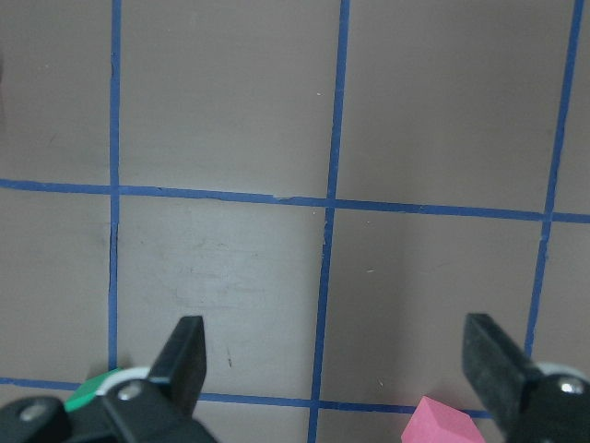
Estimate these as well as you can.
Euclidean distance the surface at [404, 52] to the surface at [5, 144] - 44.3cm
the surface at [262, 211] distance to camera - 47.7cm
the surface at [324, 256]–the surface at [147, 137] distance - 23.3cm
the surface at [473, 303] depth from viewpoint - 48.7cm
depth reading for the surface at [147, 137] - 46.8cm
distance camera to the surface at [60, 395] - 50.9cm
